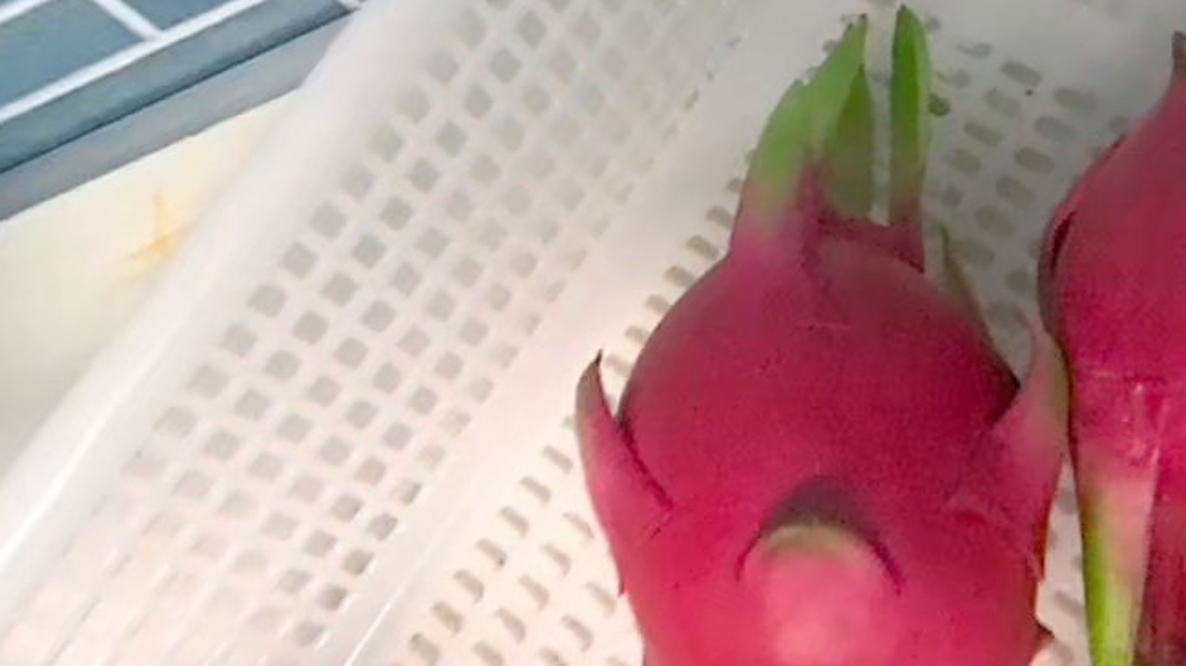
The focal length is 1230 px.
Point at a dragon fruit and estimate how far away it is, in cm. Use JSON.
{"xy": [821, 458], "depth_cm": 22.4}
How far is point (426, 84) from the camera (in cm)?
28.6
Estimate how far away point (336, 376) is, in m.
0.301
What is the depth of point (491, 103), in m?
0.308
